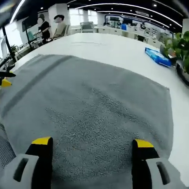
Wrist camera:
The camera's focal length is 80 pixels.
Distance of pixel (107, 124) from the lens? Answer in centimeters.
13.1 cm

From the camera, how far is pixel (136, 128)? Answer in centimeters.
12.3 cm

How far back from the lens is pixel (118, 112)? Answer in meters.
0.145 m

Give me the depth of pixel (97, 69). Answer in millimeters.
241 mm

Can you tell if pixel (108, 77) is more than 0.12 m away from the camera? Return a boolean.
True

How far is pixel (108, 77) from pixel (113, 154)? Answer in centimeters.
17.7 cm

